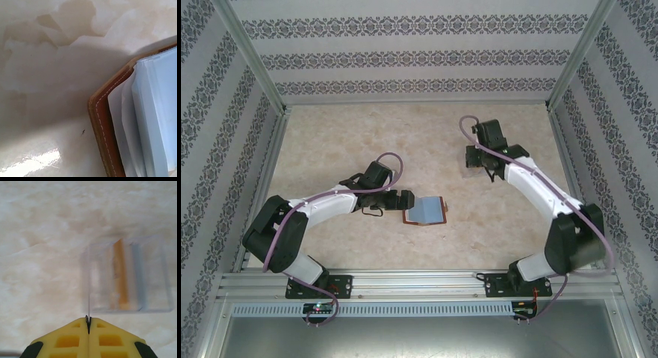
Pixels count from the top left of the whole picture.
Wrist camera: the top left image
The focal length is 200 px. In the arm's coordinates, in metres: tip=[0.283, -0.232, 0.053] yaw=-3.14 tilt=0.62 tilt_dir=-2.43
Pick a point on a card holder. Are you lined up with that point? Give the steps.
Card holder: pixel (170, 104)
Where the gripper would land, going straight down: (56, 135)
Gap right in the picture ≈ 0.090 m
Gap up in the picture ≈ 0.014 m
Picture right, in the arm's axes = (cos(yaw), sin(yaw)) = (cos(-3.14), sin(-3.14)) = (-1.000, -0.002)
Picture up, in the arm's axes = (-sin(yaw), cos(yaw)) = (0.002, -1.000)
Move = gap right · picture right + gap up · picture up = 0.090 · (-1.000, -0.002) + 0.014 · (0.002, -1.000) = (-0.090, -0.014) m
New position = tip + move = (0.283, -0.232) + (-0.090, -0.014) = (0.193, -0.246) m
Distance to move = √((-0.090)² + (-0.014)²) = 0.091 m
Lined up (within 0.02 m)? 0.091 ≥ 0.02, so no
